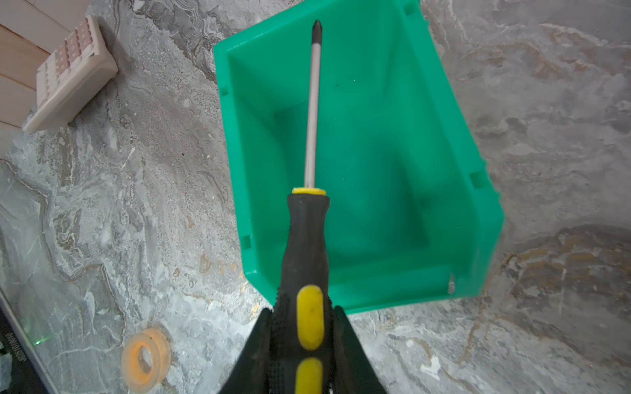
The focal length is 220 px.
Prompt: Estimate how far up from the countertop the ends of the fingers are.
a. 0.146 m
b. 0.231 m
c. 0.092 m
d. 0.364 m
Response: c

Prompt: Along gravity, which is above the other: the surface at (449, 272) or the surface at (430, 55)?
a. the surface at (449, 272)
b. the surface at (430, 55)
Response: b

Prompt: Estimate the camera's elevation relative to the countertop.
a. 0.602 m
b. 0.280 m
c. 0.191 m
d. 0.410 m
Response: c

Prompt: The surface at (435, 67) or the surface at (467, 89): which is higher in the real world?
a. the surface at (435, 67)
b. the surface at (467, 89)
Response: a

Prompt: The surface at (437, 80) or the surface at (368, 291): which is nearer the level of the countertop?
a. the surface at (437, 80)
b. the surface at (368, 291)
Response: b

